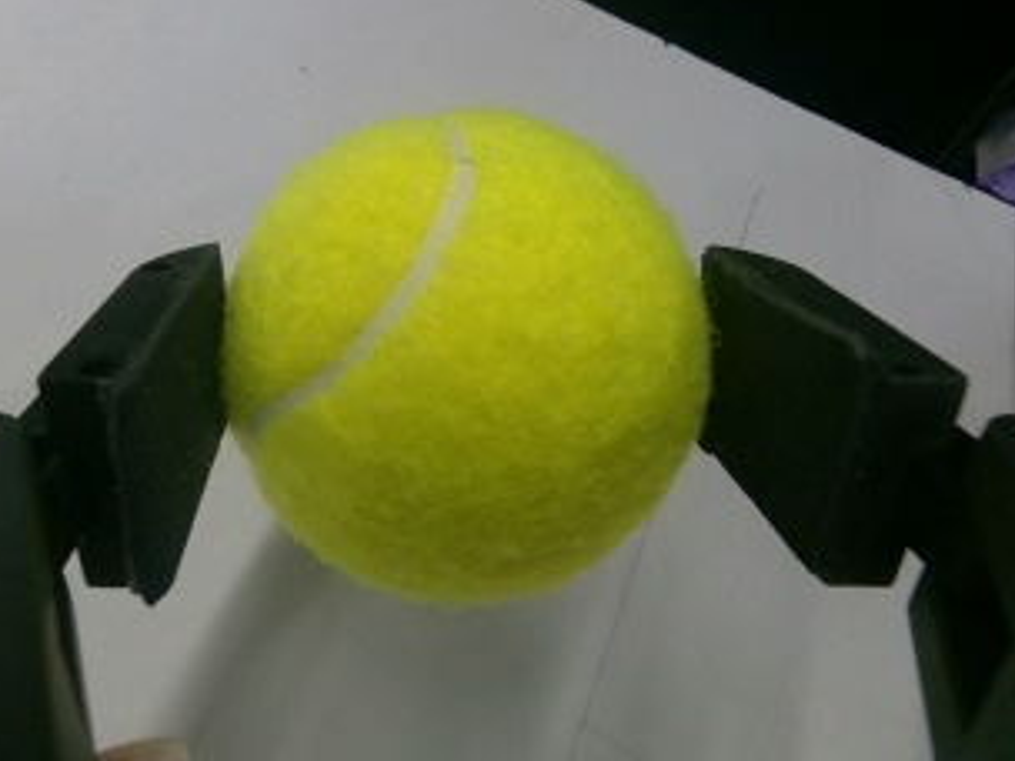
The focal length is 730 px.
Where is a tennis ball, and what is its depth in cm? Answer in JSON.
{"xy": [465, 348], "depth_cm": 8.2}
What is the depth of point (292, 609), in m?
0.147
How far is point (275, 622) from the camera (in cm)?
14.4
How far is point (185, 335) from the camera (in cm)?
9.1
